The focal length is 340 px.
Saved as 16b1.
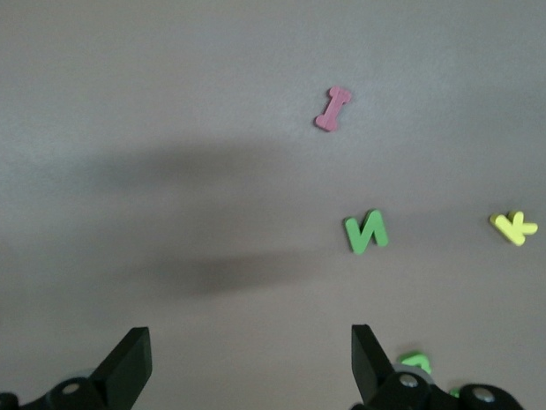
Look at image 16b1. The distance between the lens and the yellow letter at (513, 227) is 0.28 m.
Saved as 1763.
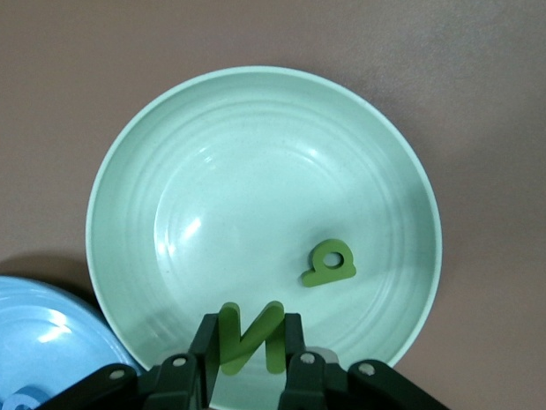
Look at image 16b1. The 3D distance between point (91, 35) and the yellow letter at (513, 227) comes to 0.36 m.
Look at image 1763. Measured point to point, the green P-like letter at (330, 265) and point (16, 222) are 0.21 m apart.
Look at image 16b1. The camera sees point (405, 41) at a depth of 0.25 m.
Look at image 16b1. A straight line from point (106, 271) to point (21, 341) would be 0.10 m long.
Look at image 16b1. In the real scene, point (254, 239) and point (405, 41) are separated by 0.19 m, point to point.
